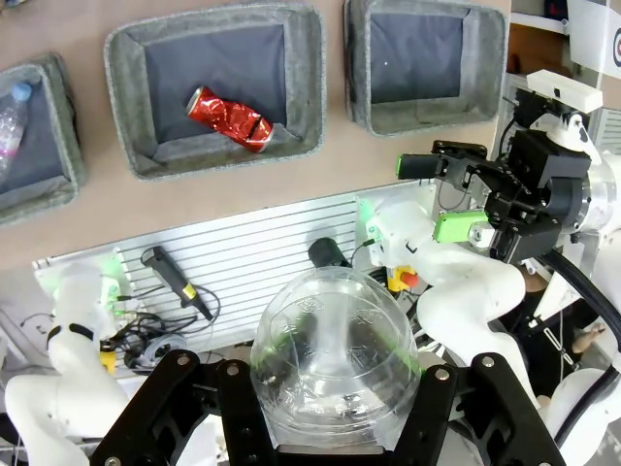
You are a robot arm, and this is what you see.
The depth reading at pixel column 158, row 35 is 15.4 inches.
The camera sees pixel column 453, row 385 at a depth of 4.2 inches.
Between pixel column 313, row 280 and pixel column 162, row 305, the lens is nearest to pixel column 313, row 280.
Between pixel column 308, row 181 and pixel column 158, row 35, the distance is 13.9 inches.
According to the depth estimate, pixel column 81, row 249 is 21.3 inches from the camera.
